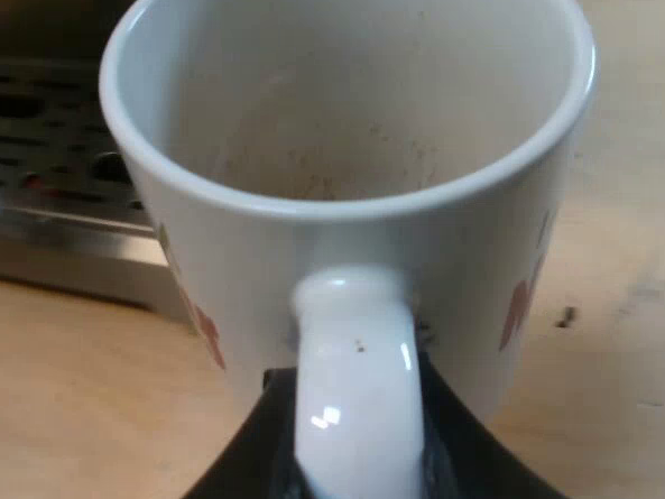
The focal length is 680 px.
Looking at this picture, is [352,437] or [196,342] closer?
[352,437]

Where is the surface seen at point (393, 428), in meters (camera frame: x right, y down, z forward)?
(0.007, 0.022, 0.084)

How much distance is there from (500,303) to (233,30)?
0.258 ft

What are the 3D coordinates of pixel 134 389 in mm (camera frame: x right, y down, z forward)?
(-94, 66, 325)

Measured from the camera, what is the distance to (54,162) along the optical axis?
0.357 metres

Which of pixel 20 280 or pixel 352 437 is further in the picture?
pixel 20 280

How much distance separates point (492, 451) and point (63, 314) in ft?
1.071

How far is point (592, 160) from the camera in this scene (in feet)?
1.240

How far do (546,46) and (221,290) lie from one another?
0.251ft

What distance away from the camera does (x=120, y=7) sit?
362 millimetres

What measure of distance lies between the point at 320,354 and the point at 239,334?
0.132ft

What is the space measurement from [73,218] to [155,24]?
0.219 meters

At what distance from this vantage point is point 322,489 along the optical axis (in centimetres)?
8.0

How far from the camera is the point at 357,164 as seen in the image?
0.178 m

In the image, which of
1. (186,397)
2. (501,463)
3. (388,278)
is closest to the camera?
(501,463)

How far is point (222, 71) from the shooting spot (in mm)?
148

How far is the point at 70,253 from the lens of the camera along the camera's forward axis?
13.19 inches

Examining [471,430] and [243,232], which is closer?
[471,430]

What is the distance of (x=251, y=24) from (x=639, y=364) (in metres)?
0.232

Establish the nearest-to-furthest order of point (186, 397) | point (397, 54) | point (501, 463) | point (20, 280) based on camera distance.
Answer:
point (501, 463), point (397, 54), point (186, 397), point (20, 280)

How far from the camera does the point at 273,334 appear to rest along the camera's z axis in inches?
4.78

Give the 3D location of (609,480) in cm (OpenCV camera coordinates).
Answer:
(10.8, 9.0, 26.6)

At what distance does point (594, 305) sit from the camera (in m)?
0.318
